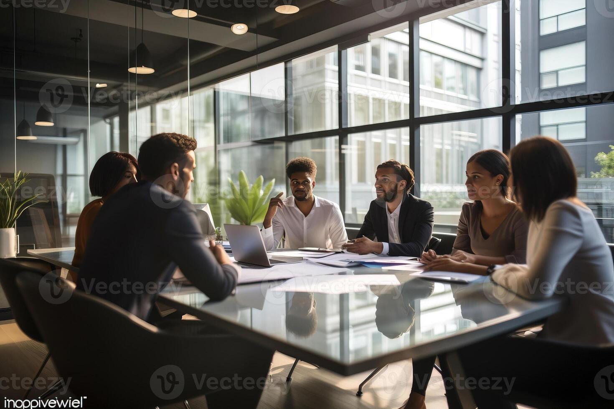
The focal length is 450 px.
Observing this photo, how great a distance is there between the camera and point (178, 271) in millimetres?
1954

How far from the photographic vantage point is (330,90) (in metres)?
6.03

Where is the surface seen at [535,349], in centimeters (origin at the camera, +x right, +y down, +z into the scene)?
(68, 43, 136)

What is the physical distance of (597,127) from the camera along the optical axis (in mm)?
3824

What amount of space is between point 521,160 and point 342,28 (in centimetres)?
436

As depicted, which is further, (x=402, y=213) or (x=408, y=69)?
(x=408, y=69)

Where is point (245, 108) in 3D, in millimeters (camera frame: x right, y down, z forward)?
(-784, -1234, 5816)

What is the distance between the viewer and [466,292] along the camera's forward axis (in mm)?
1567

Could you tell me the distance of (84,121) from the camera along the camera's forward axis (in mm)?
4762

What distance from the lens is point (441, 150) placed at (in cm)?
523

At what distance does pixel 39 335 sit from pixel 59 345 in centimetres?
96

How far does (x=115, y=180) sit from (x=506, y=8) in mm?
3701

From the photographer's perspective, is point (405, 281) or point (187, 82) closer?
point (405, 281)

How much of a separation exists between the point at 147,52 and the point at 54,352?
14.8 feet

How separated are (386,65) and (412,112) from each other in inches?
36.8

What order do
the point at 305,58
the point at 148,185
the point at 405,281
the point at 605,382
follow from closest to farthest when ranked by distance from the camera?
1. the point at 605,382
2. the point at 148,185
3. the point at 405,281
4. the point at 305,58

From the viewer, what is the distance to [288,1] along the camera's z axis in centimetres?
531

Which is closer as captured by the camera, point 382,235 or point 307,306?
point 307,306

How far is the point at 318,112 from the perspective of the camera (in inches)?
245

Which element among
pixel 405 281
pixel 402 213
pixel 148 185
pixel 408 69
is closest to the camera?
pixel 148 185

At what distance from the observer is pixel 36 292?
1.38 metres

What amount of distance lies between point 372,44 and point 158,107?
2714mm

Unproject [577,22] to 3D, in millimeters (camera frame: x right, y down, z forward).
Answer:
(2318, -1559, 3889)
